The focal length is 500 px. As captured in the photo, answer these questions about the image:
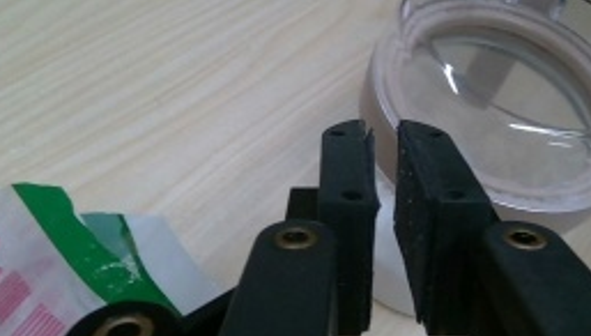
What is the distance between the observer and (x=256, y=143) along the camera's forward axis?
0.773ft

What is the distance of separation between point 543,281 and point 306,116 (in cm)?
19.2

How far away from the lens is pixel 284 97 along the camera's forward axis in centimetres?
25.1

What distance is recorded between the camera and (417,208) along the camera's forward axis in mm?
86

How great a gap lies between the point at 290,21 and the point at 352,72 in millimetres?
49

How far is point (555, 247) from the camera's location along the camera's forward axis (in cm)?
6.7

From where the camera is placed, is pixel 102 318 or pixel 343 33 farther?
pixel 343 33

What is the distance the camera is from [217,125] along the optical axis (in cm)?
23.9

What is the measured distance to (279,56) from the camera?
26.7cm

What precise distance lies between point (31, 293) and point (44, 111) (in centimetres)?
12.8

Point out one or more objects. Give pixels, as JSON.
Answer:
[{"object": "clear plastic jar", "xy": [520, 88]}]

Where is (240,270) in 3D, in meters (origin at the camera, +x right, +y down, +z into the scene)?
(-0.021, 0.041, 0.202)

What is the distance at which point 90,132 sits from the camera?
0.233 m

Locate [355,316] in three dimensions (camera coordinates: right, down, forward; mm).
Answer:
(10, 25, 83)

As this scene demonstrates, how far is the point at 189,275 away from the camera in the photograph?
0.417 ft

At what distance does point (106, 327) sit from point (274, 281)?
20 mm

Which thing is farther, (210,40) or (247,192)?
(210,40)

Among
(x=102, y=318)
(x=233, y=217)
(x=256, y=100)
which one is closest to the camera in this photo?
(x=102, y=318)
